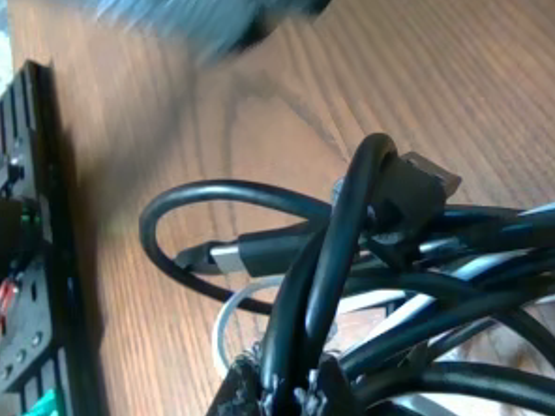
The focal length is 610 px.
1. Is the surface at [209, 156] nearer to the point the photo was taken from than the surface at [0, 29]? Reply YES or NO.
YES
2. What depth does the camera see the surface at [360, 115] at? (in meters) Number only.
0.278
3. What's the depth to the surface at [503, 280]? (in meters) Number only.
0.127
4. How far does the surface at [145, 40] lie from the point of view of this shot? (in meters) Number only.
0.444
5. Quick one: the surface at [74, 306] or the surface at [100, 107], which is farther out from the camera?
surface at [100, 107]
6. If you stretched a string from the surface at [145, 40] straight to the surface at [209, 156], how long would it be? (in meters) Number only.
0.146
